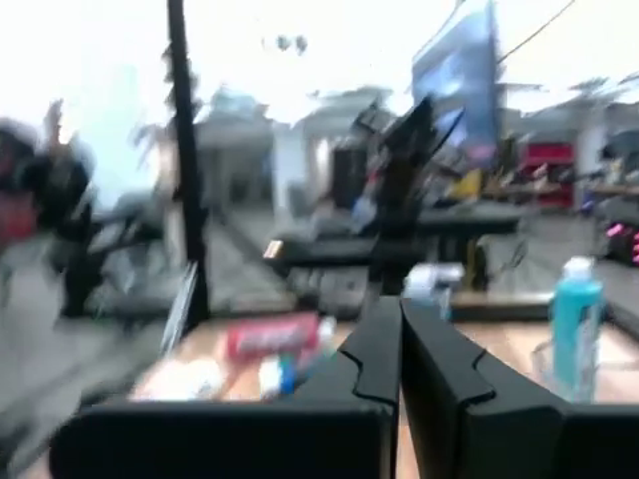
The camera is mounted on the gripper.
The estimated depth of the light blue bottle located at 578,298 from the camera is 18.8 inches.
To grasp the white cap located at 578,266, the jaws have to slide right.
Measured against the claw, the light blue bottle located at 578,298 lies right.
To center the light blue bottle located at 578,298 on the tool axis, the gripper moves 9.2 inches right and 6.7 inches down.
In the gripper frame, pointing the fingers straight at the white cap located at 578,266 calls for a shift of 9.4 inches right and 5.6 inches down.
